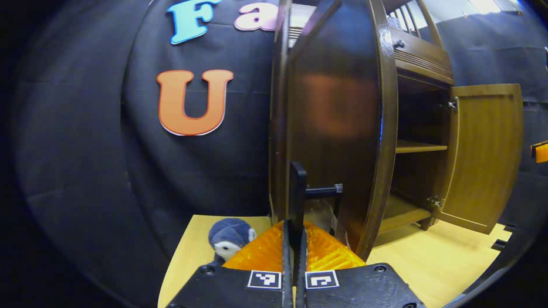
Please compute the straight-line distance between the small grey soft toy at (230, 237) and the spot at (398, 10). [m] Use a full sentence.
The spot at (398, 10) lies at a distance from the small grey soft toy at (230, 237) of about 1.125 m.
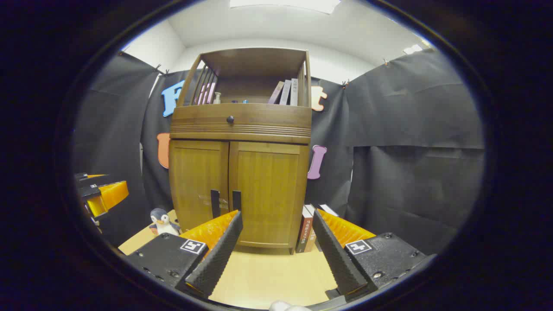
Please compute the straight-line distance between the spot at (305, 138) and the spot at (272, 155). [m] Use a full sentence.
The spot at (272, 155) lies at a distance from the spot at (305, 138) of about 0.134 m.
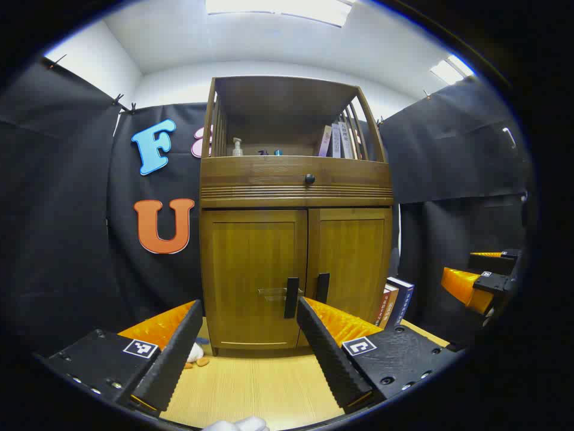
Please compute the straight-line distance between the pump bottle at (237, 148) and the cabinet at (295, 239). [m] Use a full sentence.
The cabinet at (295, 239) lies at a distance from the pump bottle at (237, 148) of about 0.520 m.
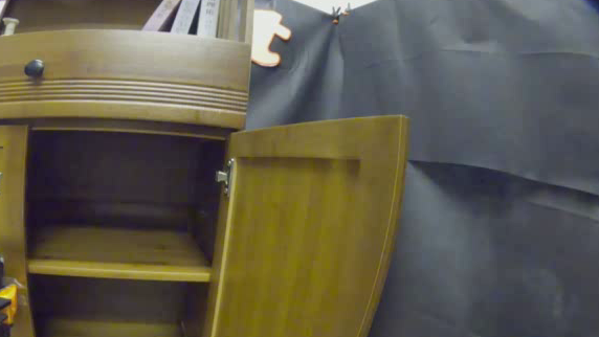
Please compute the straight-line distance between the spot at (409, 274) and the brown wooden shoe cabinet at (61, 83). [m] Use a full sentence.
The brown wooden shoe cabinet at (61, 83) lies at a distance from the spot at (409, 274) of about 0.938 m.
